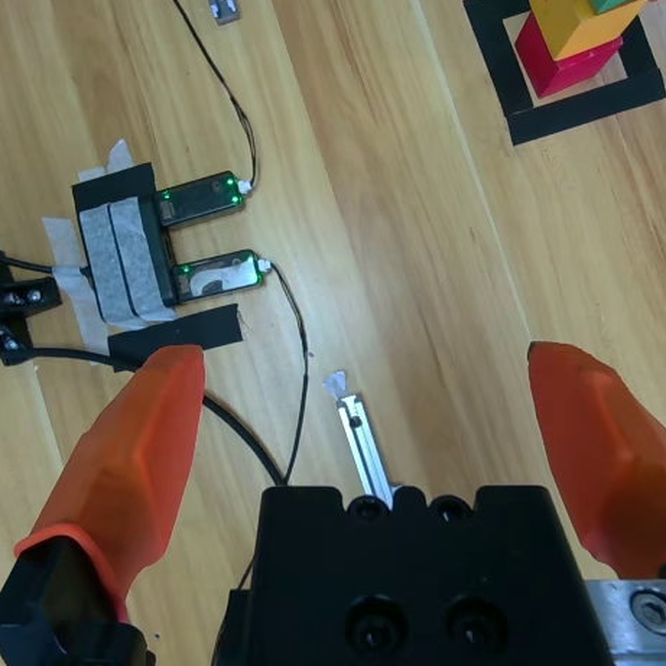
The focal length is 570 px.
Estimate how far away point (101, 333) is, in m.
0.372
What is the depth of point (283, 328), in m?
0.368
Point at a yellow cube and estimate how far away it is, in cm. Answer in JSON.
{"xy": [571, 26], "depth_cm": 29.0}
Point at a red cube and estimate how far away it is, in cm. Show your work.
Location: (549, 74)
Opposite edges: (517, 50), (599, 72)
Apparent size = sqrt((599 - 517)^2 + (72 - 50)^2) = 85 px
Physical size: about 5.3 cm
Distance = focal length * physical size / apparent size = 570 * 5.3 / 85 = 35.5 cm
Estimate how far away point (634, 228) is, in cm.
35.8
